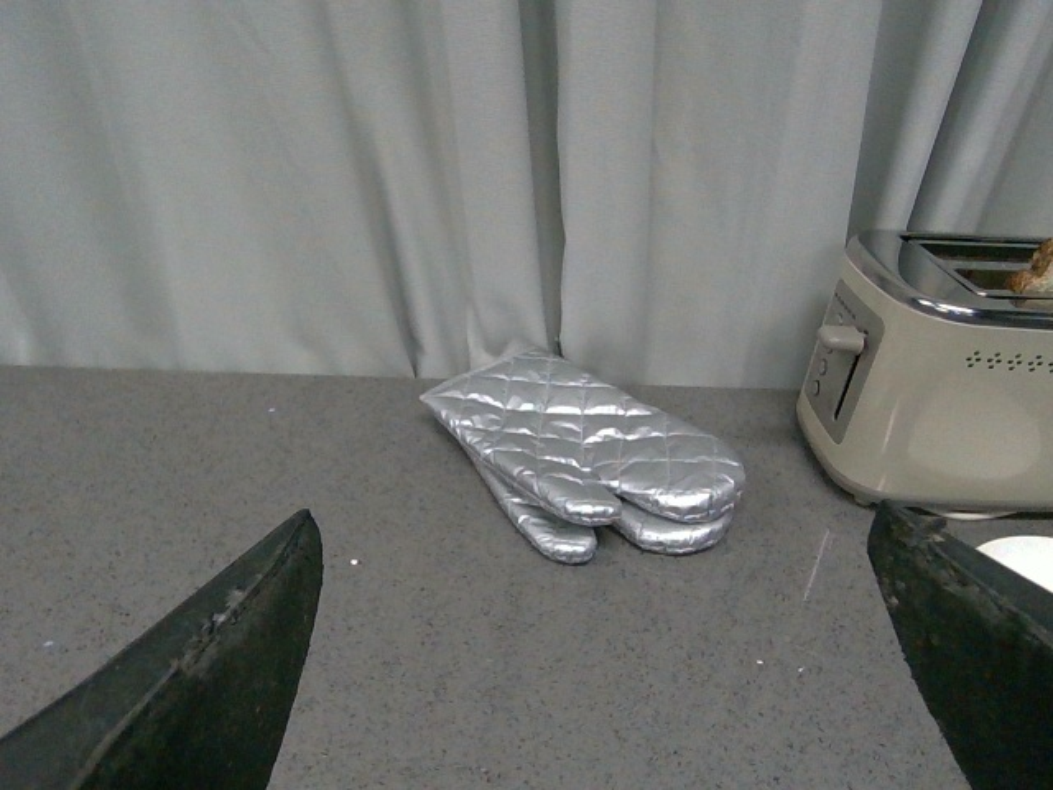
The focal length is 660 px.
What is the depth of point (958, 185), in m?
0.581
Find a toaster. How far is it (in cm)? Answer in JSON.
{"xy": [927, 395], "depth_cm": 47.0}
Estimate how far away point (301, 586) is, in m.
0.089
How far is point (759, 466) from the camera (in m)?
0.589
